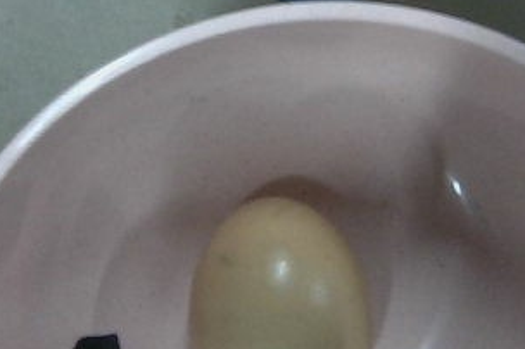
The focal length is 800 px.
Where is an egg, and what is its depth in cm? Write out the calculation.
Pixel: (280, 310)
Edge pixels: (190, 323), (370, 323)
Apparent size = 370 − 190 = 180 px
Actual size ≈ 4.1 cm
Distance = focal length × actual size / apparent size = 800 × 4.1 / 180 = 18.2 cm
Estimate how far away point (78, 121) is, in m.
0.146
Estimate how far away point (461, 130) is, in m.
0.183
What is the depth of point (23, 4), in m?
0.204
